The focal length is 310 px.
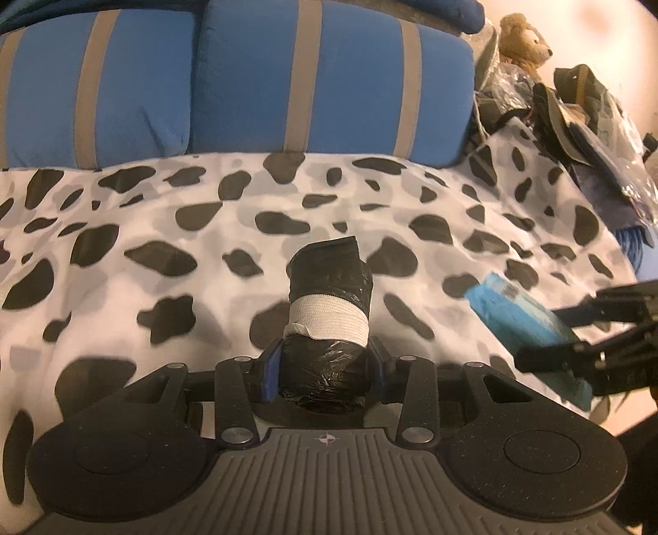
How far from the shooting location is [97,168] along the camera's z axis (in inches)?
16.12

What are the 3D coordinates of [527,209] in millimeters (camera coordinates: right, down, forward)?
(413, -134, 520)

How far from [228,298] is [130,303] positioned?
0.330 feet

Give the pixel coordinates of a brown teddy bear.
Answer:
(524, 35)

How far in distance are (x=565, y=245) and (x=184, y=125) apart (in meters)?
0.727

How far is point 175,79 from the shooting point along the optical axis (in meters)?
0.398

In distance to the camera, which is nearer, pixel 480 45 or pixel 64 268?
pixel 64 268

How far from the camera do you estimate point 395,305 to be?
31.5cm

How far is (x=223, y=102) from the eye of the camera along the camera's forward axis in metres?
0.444

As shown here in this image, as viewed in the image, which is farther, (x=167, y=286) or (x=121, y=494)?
(x=167, y=286)

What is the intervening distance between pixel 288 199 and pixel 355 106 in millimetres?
233

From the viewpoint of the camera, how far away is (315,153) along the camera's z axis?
53.6 centimetres

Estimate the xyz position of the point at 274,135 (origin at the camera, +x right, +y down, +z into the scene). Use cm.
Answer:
(-9.3, -24.6, 49.7)

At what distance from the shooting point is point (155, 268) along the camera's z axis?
290 millimetres

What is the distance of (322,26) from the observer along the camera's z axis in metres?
0.414

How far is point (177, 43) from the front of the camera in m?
0.369

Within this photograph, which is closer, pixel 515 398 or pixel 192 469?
pixel 192 469

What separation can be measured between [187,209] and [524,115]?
0.712 meters
